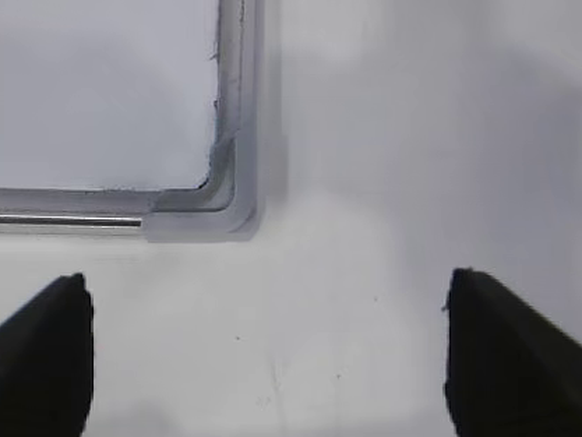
The distance from the camera to the spot at pixel 478,214 comes out to 30 cm.
In camera coordinates, the spot at pixel 359,377 has a depth of 28 cm.
The depth of the spot at pixel 303,239 is 29 cm.
In camera coordinates, the spot at pixel 356,10 has a depth of 32 cm.
Looking through the camera, the spot at pixel 420,260 is about 29 cm away.
